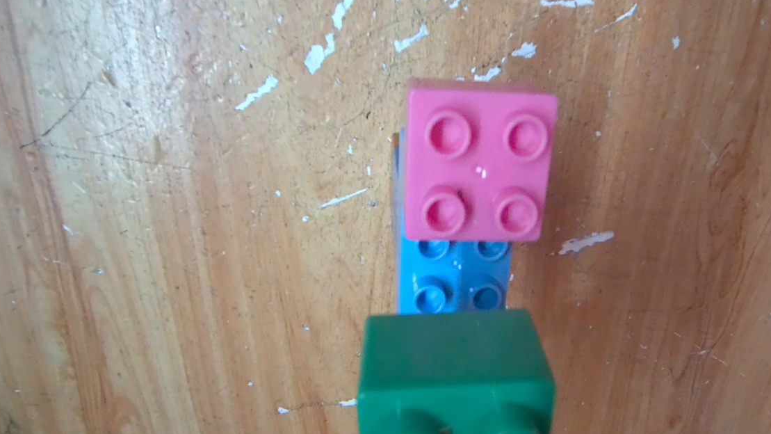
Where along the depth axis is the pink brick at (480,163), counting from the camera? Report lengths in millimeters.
Its depth is about 101 millimeters.
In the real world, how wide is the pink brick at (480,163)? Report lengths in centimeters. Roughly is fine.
3 centimeters or so.
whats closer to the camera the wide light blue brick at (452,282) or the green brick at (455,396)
The green brick is nearer.
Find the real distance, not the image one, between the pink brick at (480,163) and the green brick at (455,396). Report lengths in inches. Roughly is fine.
Around 2 inches.
